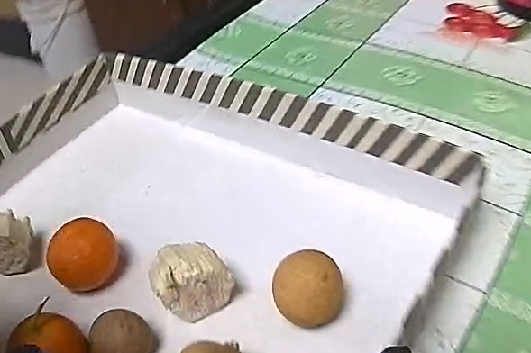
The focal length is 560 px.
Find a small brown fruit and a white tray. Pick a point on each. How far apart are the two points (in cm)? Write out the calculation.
Small brown fruit: at (122, 342), depth ≈ 19.2 cm
White tray: at (172, 155), depth ≈ 29.1 cm
Offset across the image ≈ 7.7 cm
Depth offset = 29.1 − 19.2 = 9.9 cm
Total distance = √(offset across the image² + depth offset²) = √(7.7² + 9.9²) = 12.5 cm
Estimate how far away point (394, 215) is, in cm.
23.2
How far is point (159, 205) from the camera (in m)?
0.27
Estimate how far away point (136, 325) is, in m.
0.20
